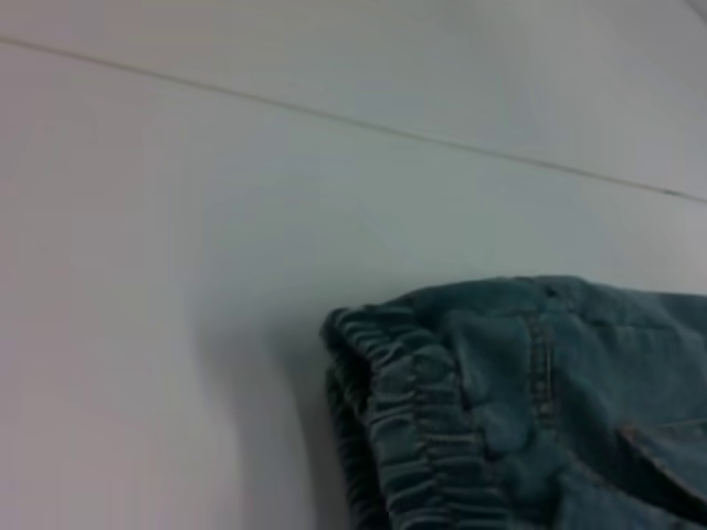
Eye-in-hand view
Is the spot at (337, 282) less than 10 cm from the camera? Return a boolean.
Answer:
False
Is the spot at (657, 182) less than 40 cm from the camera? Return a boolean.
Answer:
False
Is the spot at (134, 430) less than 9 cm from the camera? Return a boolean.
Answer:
False
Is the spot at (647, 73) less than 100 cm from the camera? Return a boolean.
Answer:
True
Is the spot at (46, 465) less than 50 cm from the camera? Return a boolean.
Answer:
True
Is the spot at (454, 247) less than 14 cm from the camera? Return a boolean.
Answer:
False
